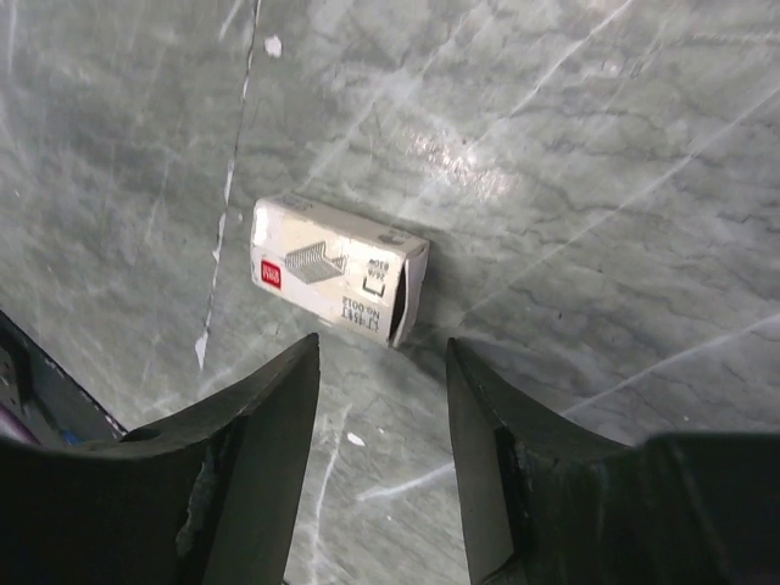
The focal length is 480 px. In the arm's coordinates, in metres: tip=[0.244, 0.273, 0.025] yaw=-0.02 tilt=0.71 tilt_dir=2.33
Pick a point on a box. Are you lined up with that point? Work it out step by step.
Box: at (350, 268)
Where the gripper would land, going straight down: (402, 333)
Gap right in the image: about -0.007 m
Gap up in the image: about 0.027 m
Image right, in the arm's axes = (cos(yaw), sin(yaw)) = (cos(-0.02), sin(-0.02)) = (1.000, -0.020)
Image up, in the arm's axes = (-sin(yaw), cos(yaw)) = (0.020, 1.000)
Move = gap right * image right + gap up * image up = -0.007 * (1.000, -0.020) + 0.027 * (0.020, 1.000) = (-0.006, 0.027) m
Target = tip + move = (0.244, 0.273) + (-0.006, 0.027) = (0.238, 0.300) m
Length of the move = sqrt((-0.006)^2 + 0.027^2) = 0.028 m
Lined up (within 0.02 m)? 0.028 >= 0.02, so no
